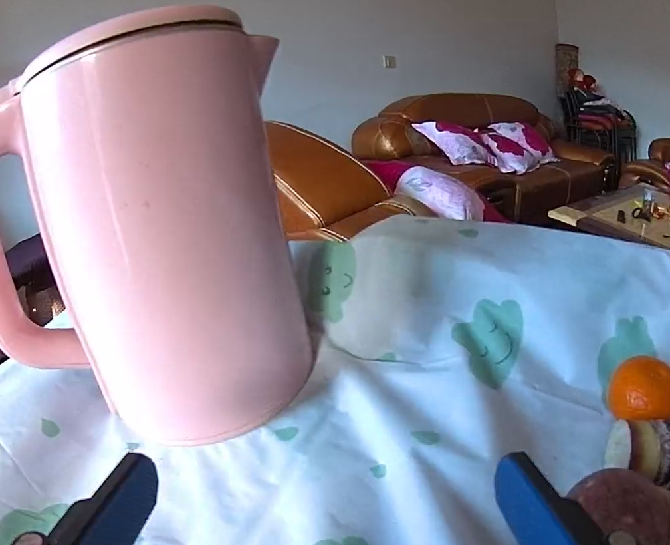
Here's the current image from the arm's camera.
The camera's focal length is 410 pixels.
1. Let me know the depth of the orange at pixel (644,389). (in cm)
16.0
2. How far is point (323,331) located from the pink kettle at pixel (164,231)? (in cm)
14.6
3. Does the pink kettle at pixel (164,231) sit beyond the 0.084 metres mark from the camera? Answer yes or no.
Yes
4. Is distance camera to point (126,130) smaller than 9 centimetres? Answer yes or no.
No
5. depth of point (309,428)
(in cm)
20.4
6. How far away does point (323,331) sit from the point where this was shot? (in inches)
11.2
